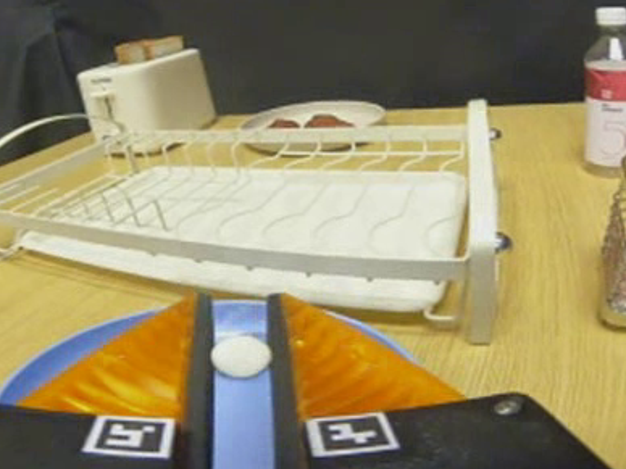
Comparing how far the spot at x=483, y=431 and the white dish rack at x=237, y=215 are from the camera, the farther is the white dish rack at x=237, y=215.
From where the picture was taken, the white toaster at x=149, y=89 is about 63.7 cm away.
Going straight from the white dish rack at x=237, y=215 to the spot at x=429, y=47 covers 46.3 cm.
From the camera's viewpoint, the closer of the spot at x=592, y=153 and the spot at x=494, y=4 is the spot at x=592, y=153.
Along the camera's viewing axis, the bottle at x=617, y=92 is 39.9 cm out.
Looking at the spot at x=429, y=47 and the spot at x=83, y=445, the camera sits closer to the spot at x=83, y=445.
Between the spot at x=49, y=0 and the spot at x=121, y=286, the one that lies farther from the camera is the spot at x=49, y=0.
